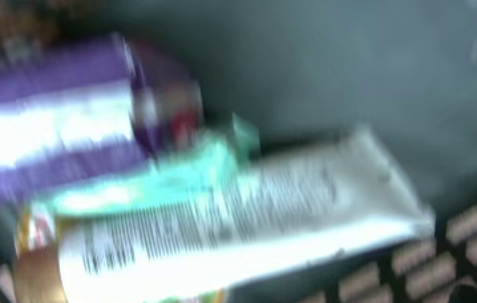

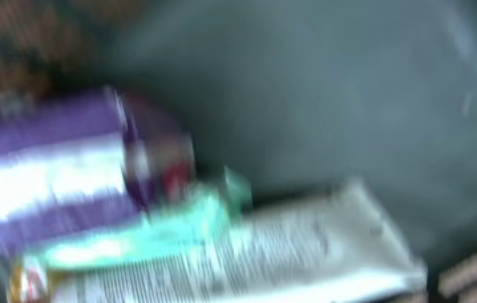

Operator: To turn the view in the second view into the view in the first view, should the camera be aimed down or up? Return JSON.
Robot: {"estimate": "down"}
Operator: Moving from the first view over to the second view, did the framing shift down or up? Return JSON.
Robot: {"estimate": "up"}
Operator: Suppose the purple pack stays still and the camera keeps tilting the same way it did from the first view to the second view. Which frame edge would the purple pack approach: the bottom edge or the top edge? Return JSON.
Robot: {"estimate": "the bottom edge"}
